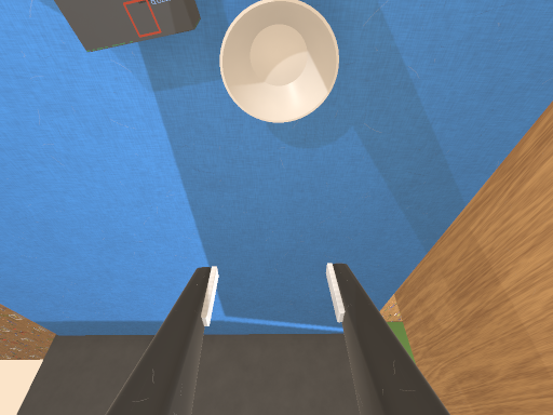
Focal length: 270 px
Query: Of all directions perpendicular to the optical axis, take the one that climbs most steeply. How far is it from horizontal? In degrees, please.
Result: 49
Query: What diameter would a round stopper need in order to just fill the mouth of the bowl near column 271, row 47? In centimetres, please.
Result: 11
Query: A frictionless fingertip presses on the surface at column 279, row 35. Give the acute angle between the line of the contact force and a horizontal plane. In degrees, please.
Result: 90
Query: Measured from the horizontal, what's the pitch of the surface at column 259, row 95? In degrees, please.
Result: 50
